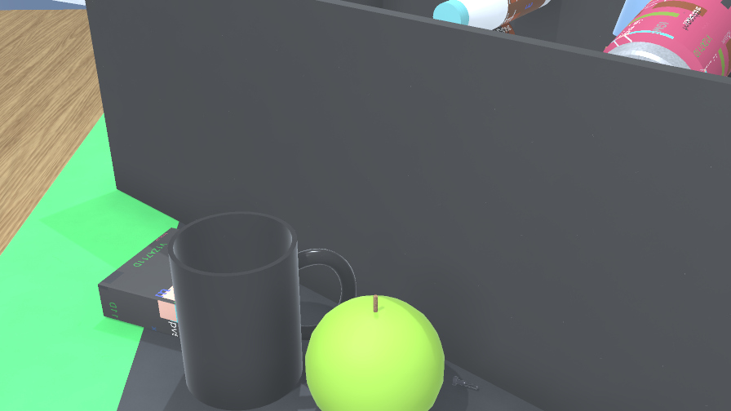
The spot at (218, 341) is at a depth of 0.43 m.
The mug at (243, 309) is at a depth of 0.42 m.
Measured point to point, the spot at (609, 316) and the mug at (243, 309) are 0.20 m apart.
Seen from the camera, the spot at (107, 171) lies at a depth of 0.76 m.
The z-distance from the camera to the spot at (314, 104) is 0.49 m.
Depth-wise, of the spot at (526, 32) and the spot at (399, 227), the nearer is the spot at (399, 227).
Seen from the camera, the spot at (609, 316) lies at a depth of 0.40 m.
